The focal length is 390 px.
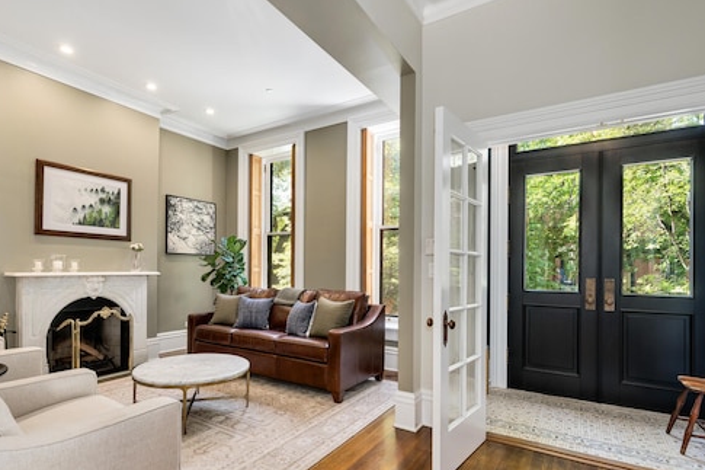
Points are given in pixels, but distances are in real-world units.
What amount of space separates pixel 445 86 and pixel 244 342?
3.10 metres

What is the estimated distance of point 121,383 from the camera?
3841 millimetres

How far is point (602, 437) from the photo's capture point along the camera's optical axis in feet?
9.09

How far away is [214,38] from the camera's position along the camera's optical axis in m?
3.54

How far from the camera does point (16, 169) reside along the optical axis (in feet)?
12.0

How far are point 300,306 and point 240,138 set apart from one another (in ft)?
10.4

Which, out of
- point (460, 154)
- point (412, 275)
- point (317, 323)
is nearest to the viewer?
point (460, 154)

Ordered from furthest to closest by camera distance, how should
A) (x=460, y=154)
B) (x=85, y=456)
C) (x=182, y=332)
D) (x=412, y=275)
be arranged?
1. (x=182, y=332)
2. (x=412, y=275)
3. (x=460, y=154)
4. (x=85, y=456)

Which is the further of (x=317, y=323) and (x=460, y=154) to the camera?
(x=317, y=323)

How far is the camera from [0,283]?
3456 millimetres

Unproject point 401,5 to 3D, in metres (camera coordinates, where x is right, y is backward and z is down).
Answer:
(0.33, -2.85, -1.60)

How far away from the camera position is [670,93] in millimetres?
2362

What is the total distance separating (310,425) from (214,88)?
3.77 metres

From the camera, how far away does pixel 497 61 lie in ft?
9.50

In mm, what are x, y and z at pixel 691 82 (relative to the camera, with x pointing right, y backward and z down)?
(1871, -2319, -837)

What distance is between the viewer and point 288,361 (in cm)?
370

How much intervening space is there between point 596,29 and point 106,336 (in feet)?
17.3

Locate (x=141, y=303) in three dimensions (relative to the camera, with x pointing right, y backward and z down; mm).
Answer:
(-2566, -4489, 835)

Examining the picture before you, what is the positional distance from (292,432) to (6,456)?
1.93 meters

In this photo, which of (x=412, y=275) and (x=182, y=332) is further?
(x=182, y=332)

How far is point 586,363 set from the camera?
3.55 metres

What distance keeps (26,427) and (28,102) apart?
3.54 meters

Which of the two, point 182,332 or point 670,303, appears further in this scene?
point 182,332
